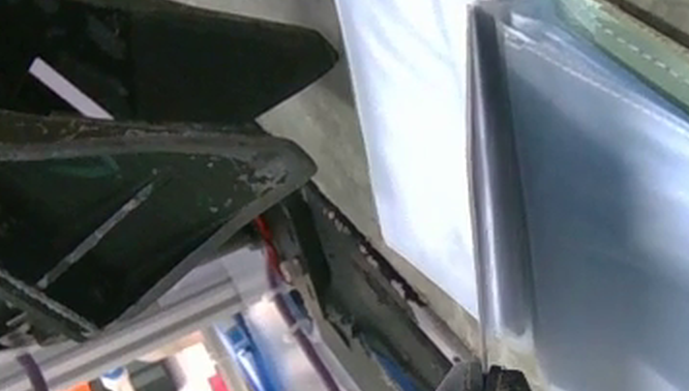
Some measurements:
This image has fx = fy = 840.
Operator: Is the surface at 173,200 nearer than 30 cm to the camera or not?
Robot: Yes
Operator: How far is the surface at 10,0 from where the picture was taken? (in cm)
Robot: Around 27.2 cm
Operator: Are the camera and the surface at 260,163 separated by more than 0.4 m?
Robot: No
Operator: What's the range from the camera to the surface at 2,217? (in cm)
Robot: Around 24.4 cm
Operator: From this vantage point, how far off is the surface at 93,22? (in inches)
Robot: Around 10.7 in
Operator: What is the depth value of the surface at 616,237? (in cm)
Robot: Around 13.3 cm
